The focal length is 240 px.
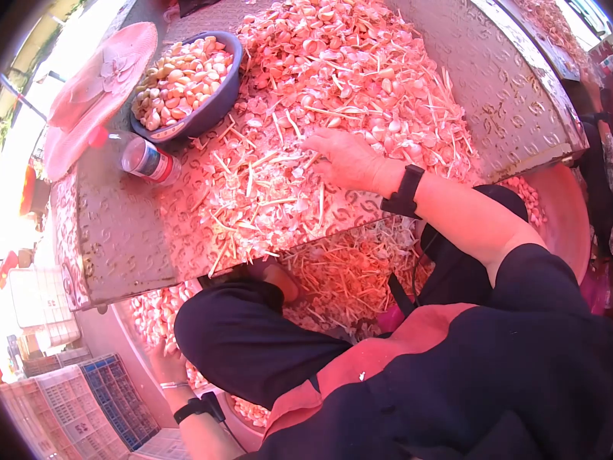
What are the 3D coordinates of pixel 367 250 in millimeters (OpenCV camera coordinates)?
(169, 55, 636)

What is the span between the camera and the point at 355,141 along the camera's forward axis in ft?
0.987

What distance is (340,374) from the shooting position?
0.272m

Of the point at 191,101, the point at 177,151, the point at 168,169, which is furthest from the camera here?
the point at 177,151

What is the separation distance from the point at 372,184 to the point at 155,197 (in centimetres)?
43.9

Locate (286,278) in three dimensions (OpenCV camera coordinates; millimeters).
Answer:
(-62, 145, 692)

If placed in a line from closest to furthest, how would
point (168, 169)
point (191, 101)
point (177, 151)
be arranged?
point (191, 101), point (168, 169), point (177, 151)

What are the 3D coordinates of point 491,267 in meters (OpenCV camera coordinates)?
(0.229, 0.045, 0.224)

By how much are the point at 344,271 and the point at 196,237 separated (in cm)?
41.2

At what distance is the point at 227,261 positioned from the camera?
0.409 m

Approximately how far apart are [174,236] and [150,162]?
0.531 ft

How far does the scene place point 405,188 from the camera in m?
0.266

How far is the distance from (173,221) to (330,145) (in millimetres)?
345

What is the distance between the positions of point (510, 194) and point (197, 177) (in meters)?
0.563

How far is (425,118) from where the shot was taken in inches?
13.77

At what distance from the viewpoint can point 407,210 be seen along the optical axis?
0.960ft

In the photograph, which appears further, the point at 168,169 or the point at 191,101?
the point at 168,169

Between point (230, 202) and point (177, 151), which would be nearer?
point (230, 202)

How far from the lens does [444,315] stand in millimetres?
228

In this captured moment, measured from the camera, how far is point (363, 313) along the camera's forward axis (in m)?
0.677

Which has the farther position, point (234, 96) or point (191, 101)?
point (234, 96)

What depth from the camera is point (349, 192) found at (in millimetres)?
388

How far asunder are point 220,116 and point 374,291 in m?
0.593
